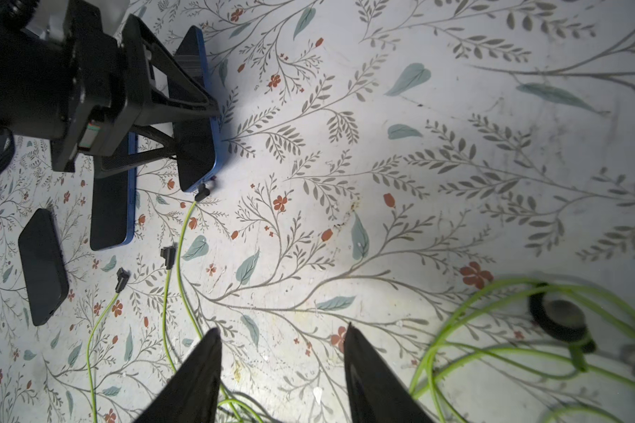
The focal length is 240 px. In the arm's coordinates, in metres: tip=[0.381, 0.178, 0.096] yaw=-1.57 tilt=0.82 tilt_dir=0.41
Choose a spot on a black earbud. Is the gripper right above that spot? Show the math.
Black earbud: at (562, 319)
Going straight down, the gripper lands at: (333, 314)
Gap right in the picture ≈ 0.120 m
Gap up in the picture ≈ 0.005 m (measured parallel to the ground, though from here the point appears below the landing spot)
Picture right, in the arm's axes = (cos(yaw), sin(yaw)) = (cos(-1.57), sin(-1.57)) = (0.001, -1.000)
Picture up, in the arm's axes = (-sin(yaw), cos(yaw)) = (1.000, 0.001)
Move = gap right × picture right + gap up × picture up = 0.120 × (0.001, -1.000) + 0.005 × (1.000, 0.001) = (0.005, -0.120) m
New position = tip + move = (0.381, 0.178) + (0.005, -0.120) = (0.386, 0.058) m
Distance to move = √(0.005² + (-0.120)²) = 0.120 m
Lined up (within 0.02 m)? 0.120 ≥ 0.02, so no
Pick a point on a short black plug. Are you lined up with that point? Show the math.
Short black plug: at (203, 191)
Going straight down, the gripper lands at: (333, 314)
Gap right in the picture ≈ -0.118 m
Gap up in the picture ≈ 0.098 m
Picture right, in the arm's axes = (cos(yaw), sin(yaw)) = (cos(-1.57), sin(-1.57)) = (0.001, -1.000)
Picture up, in the arm's axes = (-sin(yaw), cos(yaw)) = (1.000, 0.001)
Move = gap right × picture right + gap up × picture up = -0.118 × (0.001, -1.000) + 0.098 × (1.000, 0.001) = (0.098, 0.118) m
New position = tip + move = (0.381, 0.178) + (0.098, 0.118) = (0.479, 0.296) m
Distance to move = √(0.098² + 0.118²) = 0.153 m
Lined up (within 0.02 m)? 0.153 ≥ 0.02, so no
